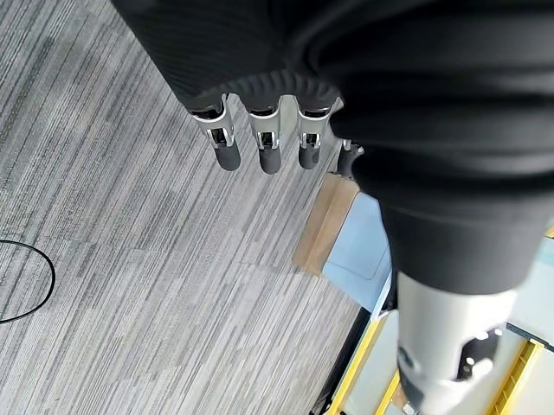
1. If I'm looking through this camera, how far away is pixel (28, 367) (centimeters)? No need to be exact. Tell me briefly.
Relative to the camera, pixel (28, 367) sits at a depth of 55cm.
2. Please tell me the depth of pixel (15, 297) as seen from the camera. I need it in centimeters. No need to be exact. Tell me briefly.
From where the picture was taken, pixel (15, 297) is about 49cm away.
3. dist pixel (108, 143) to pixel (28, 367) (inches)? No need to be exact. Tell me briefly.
From pixel (108, 143) to pixel (28, 367) it is 19in.
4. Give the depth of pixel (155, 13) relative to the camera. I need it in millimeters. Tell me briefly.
Pixel (155, 13) is at a depth of 67mm.
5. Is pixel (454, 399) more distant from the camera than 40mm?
yep
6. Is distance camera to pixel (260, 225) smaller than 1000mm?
yep
